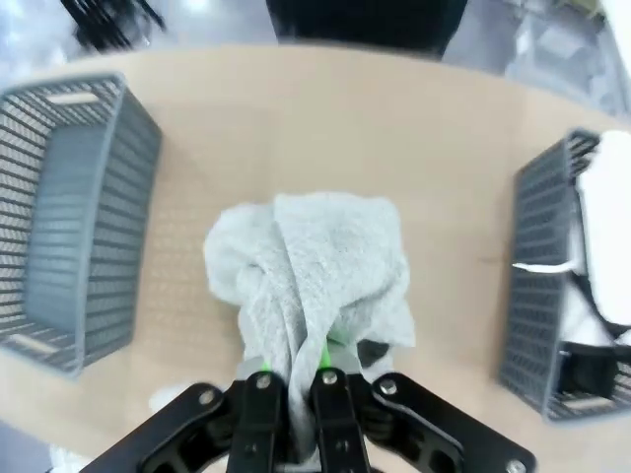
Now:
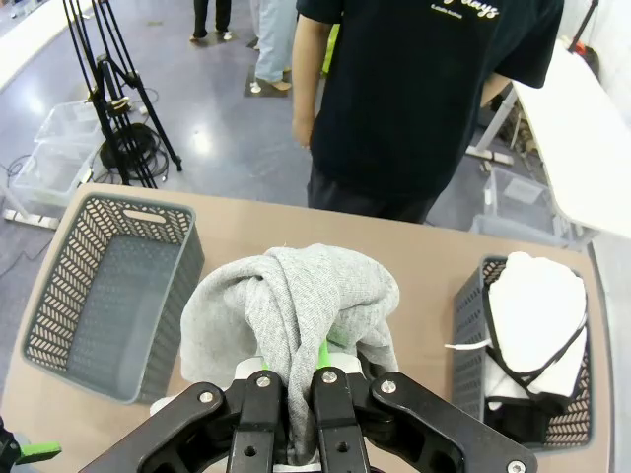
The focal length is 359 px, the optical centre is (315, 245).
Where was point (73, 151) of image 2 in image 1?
[45, 39]
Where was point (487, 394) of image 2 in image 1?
[562, 337]
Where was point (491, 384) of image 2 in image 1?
[568, 323]
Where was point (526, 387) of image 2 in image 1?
[616, 337]
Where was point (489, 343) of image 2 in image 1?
[575, 267]
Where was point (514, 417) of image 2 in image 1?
[584, 362]
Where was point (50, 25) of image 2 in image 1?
out of view
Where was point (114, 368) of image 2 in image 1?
[72, 303]
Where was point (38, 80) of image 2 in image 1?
out of view
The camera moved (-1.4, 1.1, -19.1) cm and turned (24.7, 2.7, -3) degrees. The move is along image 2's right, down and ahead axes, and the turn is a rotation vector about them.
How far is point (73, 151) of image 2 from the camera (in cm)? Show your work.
Match in image 1: (45, 39)
Lens distortion: too large to triangulate
Depth by eye ≈ 177.0 cm
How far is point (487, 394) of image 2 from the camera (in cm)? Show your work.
Match in image 1: (562, 337)
Lens distortion: too large to triangulate
Depth by eye ≈ 41.6 cm
